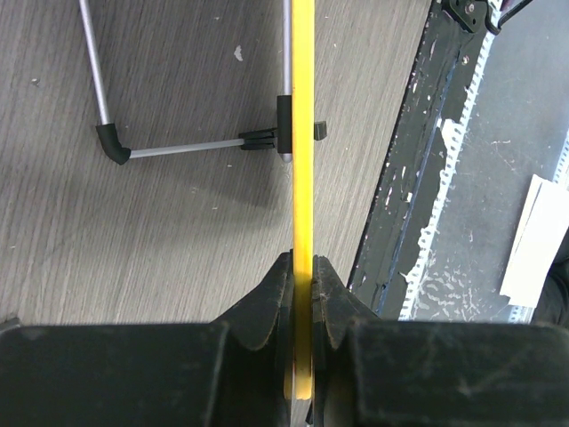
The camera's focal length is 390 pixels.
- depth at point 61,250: 0.247 m.
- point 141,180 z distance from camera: 0.266 m.
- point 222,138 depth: 0.293 m.
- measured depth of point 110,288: 0.269 m.
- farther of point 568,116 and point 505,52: Point 568,116.
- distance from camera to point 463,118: 0.467 m.
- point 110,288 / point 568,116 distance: 0.772 m.
